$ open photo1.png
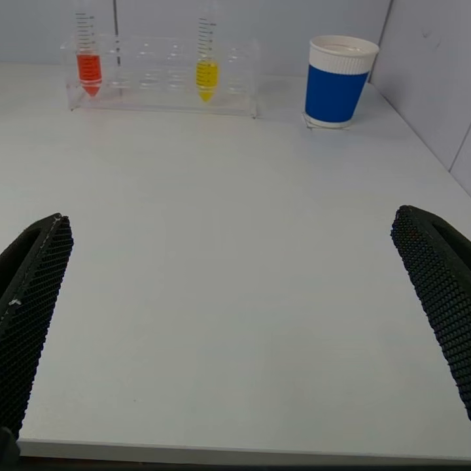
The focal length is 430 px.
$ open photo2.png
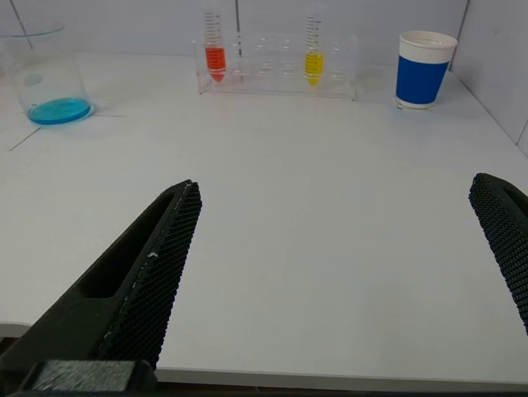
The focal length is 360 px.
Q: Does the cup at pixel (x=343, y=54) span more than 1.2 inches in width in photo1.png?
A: yes
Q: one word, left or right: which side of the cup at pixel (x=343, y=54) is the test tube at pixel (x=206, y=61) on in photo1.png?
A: left
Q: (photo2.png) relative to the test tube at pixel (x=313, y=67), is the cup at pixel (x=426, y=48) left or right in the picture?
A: right
